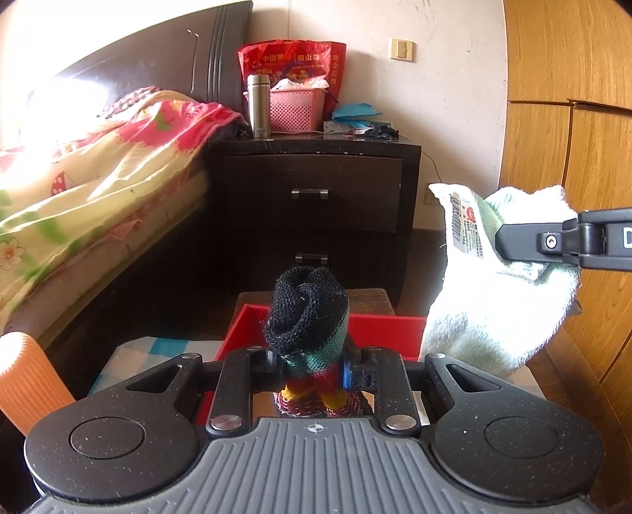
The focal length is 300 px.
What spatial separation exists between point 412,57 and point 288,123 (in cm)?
53.5

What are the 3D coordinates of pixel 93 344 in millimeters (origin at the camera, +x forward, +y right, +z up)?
(332, -324, -112)

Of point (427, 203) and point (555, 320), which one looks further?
point (427, 203)

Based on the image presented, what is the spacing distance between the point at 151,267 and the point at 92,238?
0.18m

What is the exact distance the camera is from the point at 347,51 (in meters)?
0.83

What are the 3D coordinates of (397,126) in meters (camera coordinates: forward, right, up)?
(0.944, 0.296, 0.507)

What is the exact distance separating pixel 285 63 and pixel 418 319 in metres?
0.91

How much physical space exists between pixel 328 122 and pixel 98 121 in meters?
0.78

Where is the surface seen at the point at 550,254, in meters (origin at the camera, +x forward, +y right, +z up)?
(0.093, 0.097, 0.006)

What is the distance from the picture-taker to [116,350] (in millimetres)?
341

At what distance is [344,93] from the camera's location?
0.91 meters

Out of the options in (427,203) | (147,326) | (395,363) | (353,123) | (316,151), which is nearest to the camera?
(395,363)

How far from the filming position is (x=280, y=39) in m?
0.82

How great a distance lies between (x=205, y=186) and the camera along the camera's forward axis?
0.72 m

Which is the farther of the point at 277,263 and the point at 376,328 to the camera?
the point at 277,263

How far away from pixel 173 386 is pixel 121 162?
0.64m

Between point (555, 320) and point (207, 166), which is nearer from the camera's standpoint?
point (555, 320)

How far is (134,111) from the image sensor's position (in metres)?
0.72

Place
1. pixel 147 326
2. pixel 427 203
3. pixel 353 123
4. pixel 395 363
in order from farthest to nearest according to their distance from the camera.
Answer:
pixel 427 203
pixel 353 123
pixel 147 326
pixel 395 363

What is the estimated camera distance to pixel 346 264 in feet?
2.62

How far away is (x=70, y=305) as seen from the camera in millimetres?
305

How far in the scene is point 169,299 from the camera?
0.56 m

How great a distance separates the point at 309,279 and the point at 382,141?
0.64m
